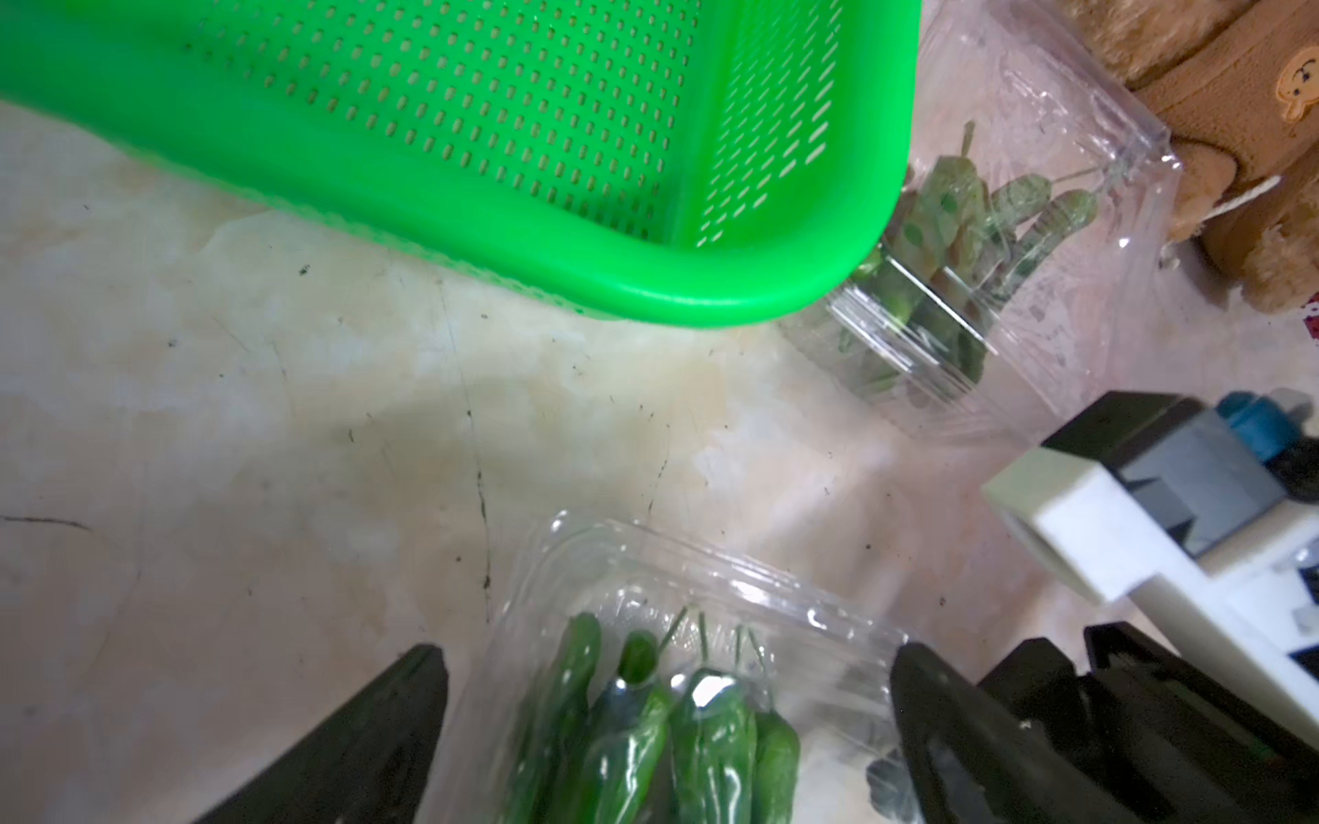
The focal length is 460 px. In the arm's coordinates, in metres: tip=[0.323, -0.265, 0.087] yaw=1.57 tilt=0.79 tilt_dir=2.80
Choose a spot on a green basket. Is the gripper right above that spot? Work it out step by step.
Green basket: pixel (648, 158)
Where the gripper would land: (594, 615)
Error right in the image ~ 0.015 m
Error up in the image ~ 0.176 m
Image right, in the arm's axes = (cos(yaw), sin(yaw)) = (cos(1.57), sin(1.57)) = (0.001, 1.000)
Image up, in the arm's axes = (-sin(yaw), cos(yaw)) = (-1.000, 0.001)
Move = error right * image right + error up * image up = 0.015 * (0.001, 1.000) + 0.176 * (-1.000, 0.001) = (-0.176, 0.015) m
New position = tip + move = (0.323, -0.265) + (-0.176, 0.015) = (0.147, -0.250) m
Distance to move = sqrt((-0.176)**2 + 0.015**2) = 0.177 m
Lined up (within 0.02 m)? 0.177 >= 0.02, so no
